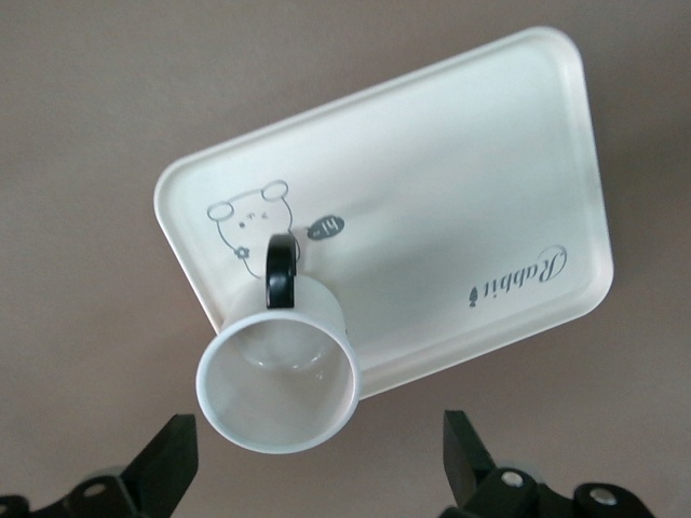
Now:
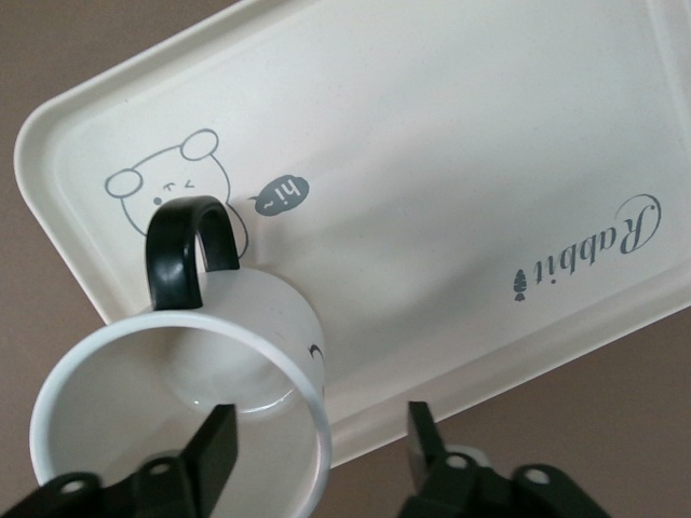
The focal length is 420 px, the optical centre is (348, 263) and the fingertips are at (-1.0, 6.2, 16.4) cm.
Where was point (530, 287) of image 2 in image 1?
[480, 299]
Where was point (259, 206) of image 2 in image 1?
[310, 234]
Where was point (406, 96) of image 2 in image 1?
[413, 172]
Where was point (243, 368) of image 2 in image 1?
[300, 342]
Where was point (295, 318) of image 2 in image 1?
[335, 311]
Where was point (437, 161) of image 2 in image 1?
[429, 214]
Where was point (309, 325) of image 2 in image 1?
[340, 314]
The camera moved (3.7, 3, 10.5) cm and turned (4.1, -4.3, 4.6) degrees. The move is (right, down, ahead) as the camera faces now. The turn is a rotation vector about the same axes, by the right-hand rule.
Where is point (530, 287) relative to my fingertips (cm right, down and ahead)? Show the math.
In image 1: (480, 299)
Lens distortion: small
With the camera's turn undone = (480, 299) rotated by (-4.1, 4.3, -4.6) degrees = (521, 318)
Parallax in y = 318 - 287 = 31 px
Pixels from centre = 318 - 263 = 55 px
Depth = (focal length * move down - pixels from centre * move ahead) / parallax = (420 * 3 - 55 * 10.5) / 31 = (1260 - 577.5) / 31 = 682.5 / 31 = 22.0 cm
Right of the camera = (x - centre x) * depth / focal length = (530 - 348) * 22.0 / 420 = 9.5 cm
Down from the camera = (y - centre y) * depth / focal length = (287 - 263) * 22.0 / 420 = 1.3 cm
From the fingertips = (right, down, depth) - fingertips = (9.5, 1.3, 22.0) - (-1.0, 6.2, 16.4) = (10.5, -4.9, 5.6) cm
Would the fingertips close on that exact spot? no
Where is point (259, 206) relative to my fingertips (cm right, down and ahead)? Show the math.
In image 1: (310, 234)
Lens distortion: small
With the camera's turn undone = (310, 234) rotated by (-4.1, 4.3, -4.6) degrees = (341, 266)
Parallax in x = 341 - 259 = 82 px
Pixels from centre = 341 - 348 = -7 px
Depth = (focal length * move right - pixels from centre * move ahead) / parallax = (420 * 3.7 - (-7) * 10.5) / 82 = (1554 - (-73.5)) / 82 = 1627.5 / 82 = 19.8 cm
Right of the camera = (x - centre x) * depth / focal length = (259 - 348) * 19.8 / 420 = -4.2 cm
Down from the camera = (y - centre y) * depth / focal length = (206 - 263) * 19.8 / 420 = -2.7 cm
From the fingertips = (right, down, depth) - fingertips = (-4.2, -2.7, 19.8) - (-1.0, 6.2, 16.4) = (-3.2, -8.9, 3.4) cm
Would the fingertips close on that exact spot? no
